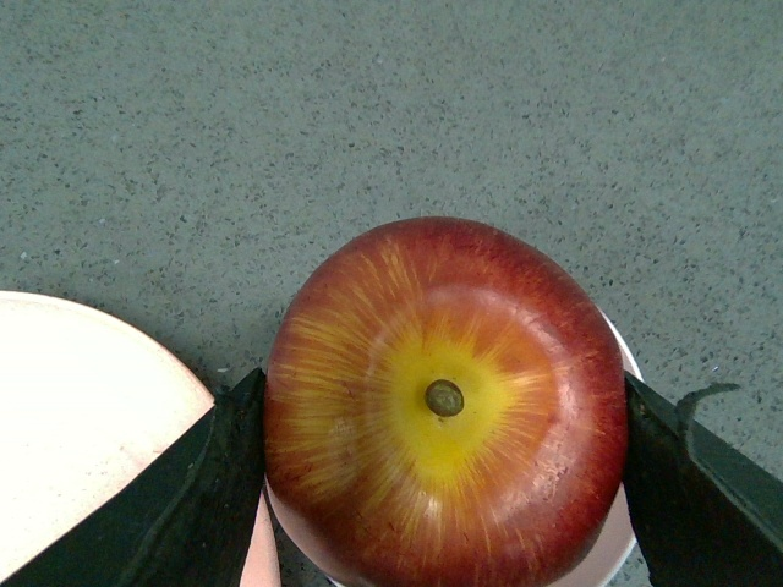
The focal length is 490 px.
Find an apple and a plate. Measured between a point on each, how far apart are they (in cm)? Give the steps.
Apple: pixel (447, 428), depth ~ 8.3 cm
Plate: pixel (80, 434), depth ~ 17.9 cm
Difference in the image plane ~ 12.8 cm
Depth difference = 17.9 - 8.3 = 9.6 cm
Straight-line distance = sqrt(difference in the image plane**2 + depth difference**2) = sqrt(12.8**2 + 9.6**2) = 16.0 cm
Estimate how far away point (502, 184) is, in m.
0.245
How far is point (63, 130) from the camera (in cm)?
24.1
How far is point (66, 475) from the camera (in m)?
0.176
